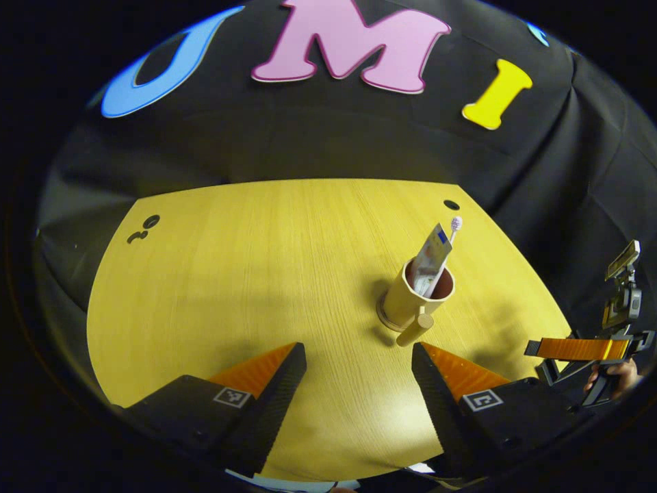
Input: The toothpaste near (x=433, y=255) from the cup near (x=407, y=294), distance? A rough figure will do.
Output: Around 7 centimetres.
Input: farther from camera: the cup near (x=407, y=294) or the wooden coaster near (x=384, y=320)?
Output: The wooden coaster.
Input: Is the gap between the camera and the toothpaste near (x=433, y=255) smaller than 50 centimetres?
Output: Yes.
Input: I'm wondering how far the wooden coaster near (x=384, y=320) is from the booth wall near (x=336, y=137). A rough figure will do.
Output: Around 45 centimetres.
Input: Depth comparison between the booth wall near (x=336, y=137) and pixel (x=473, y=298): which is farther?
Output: The booth wall near (x=336, y=137).
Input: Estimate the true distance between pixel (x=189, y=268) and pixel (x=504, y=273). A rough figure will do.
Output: Around 72 centimetres.
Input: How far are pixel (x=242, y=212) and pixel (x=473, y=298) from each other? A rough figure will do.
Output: Around 56 centimetres.
